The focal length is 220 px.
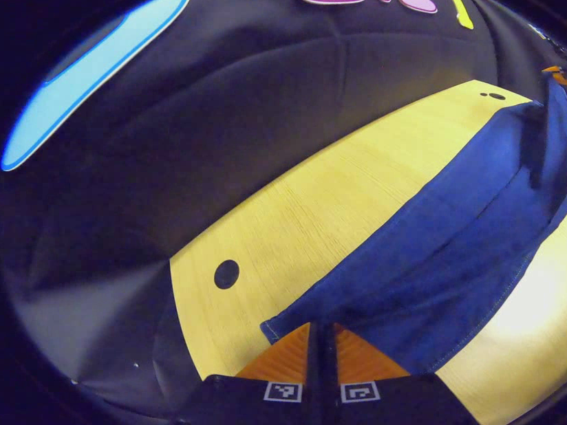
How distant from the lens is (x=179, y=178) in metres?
0.303

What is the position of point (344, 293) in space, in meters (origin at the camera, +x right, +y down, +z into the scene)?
(0.071, 0.112, 0.240)

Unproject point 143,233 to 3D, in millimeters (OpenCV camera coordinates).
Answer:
(-257, 37, 340)

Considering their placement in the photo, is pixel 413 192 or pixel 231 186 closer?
pixel 413 192

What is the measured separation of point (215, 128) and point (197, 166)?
0.230 feet

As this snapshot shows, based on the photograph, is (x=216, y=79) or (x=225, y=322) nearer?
(x=216, y=79)

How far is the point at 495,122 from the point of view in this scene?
10.86 inches

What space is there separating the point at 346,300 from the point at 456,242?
0.162m

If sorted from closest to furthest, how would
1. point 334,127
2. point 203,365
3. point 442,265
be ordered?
point 442,265 < point 203,365 < point 334,127

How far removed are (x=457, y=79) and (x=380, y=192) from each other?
525 millimetres

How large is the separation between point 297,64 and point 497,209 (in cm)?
35.9

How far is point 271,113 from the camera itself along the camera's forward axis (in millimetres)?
288

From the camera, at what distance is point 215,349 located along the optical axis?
275 millimetres

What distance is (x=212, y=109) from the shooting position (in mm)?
242

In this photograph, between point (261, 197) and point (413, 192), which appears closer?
point (413, 192)

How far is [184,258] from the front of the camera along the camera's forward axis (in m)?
0.440

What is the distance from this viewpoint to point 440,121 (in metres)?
0.353

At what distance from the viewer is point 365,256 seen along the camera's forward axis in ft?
0.847

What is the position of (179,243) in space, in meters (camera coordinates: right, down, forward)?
(-0.222, 0.070, 0.426)

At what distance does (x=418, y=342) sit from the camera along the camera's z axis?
0.521 feet

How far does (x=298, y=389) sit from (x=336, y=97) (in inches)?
15.50

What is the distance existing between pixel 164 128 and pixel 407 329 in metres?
0.386

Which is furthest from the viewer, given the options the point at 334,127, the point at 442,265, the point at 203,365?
the point at 334,127
